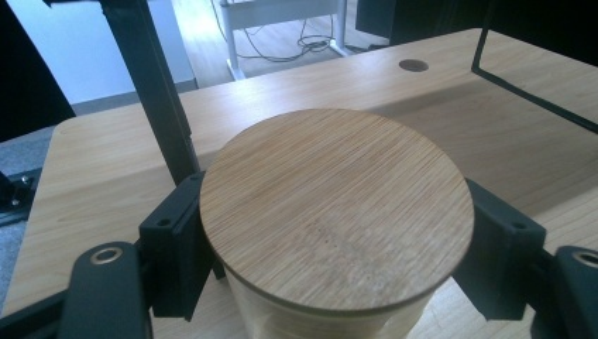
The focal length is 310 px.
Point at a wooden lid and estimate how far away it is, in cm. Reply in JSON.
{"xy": [337, 206], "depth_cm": 6.1}
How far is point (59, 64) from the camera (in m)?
1.42
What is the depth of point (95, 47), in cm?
142.4
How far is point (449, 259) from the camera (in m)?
0.05
